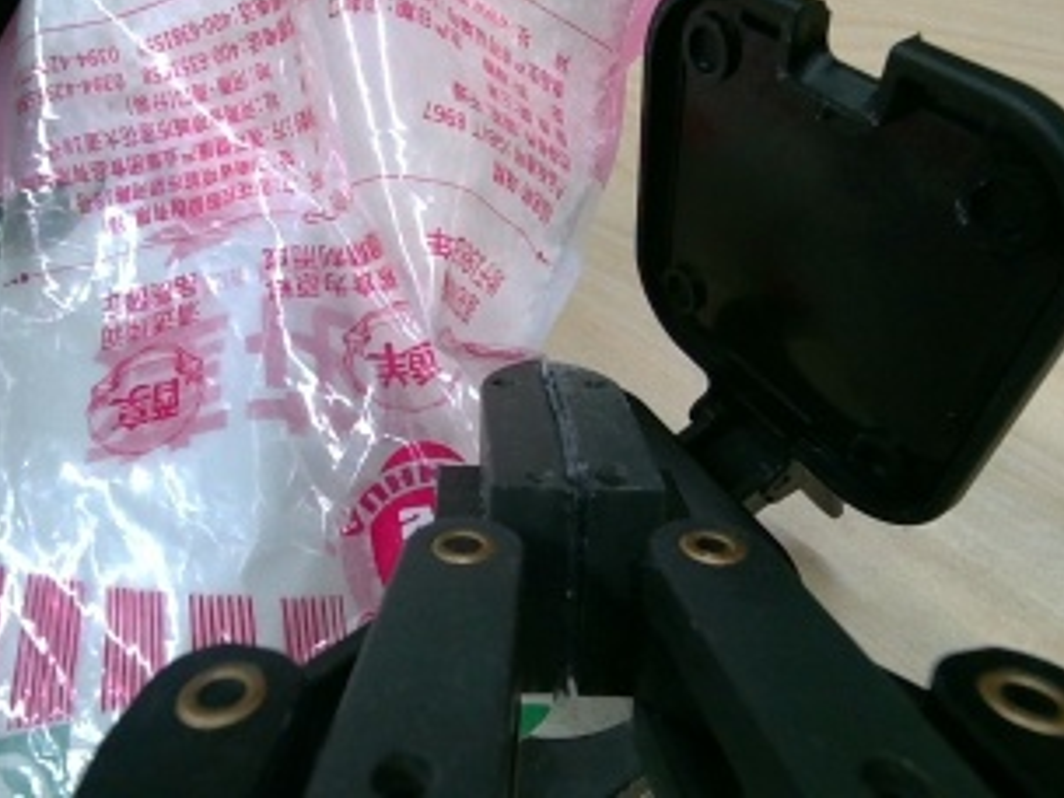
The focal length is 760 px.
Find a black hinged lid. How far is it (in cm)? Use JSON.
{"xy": [880, 218], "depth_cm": 9.9}
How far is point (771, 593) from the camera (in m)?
0.067
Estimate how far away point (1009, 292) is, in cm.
8.7
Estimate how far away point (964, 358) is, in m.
0.097
